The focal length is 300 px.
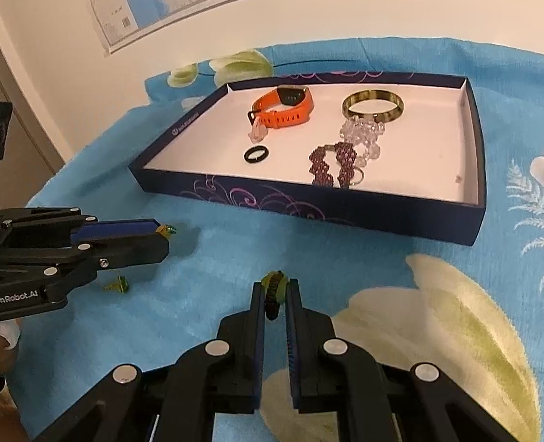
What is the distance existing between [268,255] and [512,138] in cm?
22.9

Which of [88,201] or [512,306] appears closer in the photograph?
[512,306]

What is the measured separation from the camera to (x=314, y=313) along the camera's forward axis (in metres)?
0.099

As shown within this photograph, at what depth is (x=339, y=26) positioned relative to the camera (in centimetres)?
33.5

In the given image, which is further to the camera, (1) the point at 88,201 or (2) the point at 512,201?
(1) the point at 88,201

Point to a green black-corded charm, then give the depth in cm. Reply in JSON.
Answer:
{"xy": [273, 287], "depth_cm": 12.4}

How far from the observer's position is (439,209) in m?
0.135

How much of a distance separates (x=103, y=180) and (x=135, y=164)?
10.2 centimetres

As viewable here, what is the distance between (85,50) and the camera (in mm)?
594

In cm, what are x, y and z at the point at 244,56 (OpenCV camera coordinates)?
(-4.4, -26.3, 42.2)

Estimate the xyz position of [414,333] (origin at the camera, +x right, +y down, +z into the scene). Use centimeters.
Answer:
(6.7, 5.4, 12.2)

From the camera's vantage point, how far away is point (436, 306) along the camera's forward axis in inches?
5.00

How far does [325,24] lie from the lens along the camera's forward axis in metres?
0.341

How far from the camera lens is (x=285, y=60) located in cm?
39.0

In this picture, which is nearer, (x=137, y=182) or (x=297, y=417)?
(x=297, y=417)

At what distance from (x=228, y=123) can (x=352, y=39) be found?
20.4 centimetres

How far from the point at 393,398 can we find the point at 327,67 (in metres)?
0.397

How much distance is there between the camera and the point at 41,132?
99.7 cm
